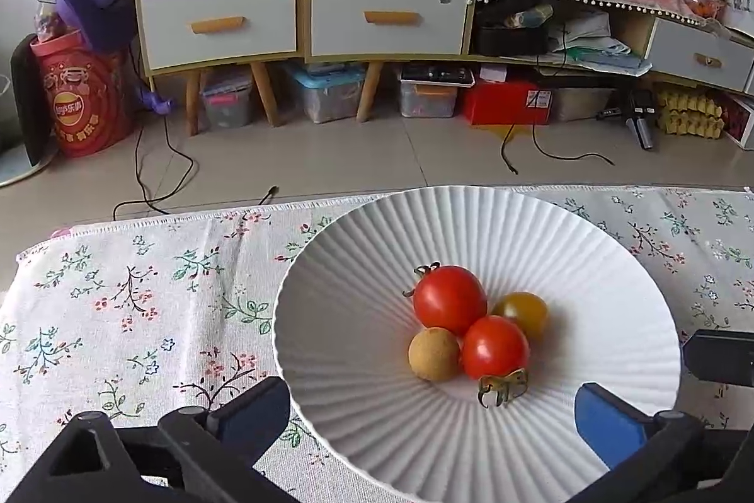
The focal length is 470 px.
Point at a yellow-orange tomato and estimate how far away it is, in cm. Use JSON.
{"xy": [526, 312], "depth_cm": 24.5}
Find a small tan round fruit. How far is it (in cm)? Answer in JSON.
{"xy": [434, 353], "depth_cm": 22.7}
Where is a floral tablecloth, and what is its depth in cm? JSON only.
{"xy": [132, 312], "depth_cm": 25.3}
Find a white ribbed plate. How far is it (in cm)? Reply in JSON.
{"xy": [384, 451], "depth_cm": 18.1}
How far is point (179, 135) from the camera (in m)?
1.023
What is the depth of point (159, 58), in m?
0.840
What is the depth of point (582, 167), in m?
1.083
